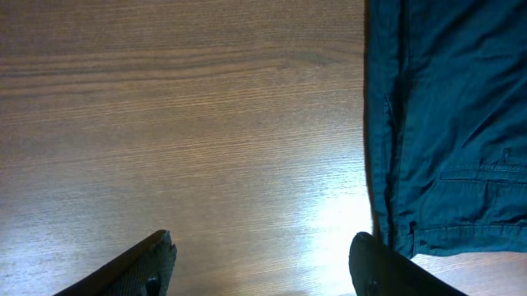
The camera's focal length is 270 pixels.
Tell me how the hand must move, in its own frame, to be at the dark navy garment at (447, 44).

188 millimetres to the right / 55 millimetres up / 218 millimetres forward.

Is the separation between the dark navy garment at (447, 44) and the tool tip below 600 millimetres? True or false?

True.

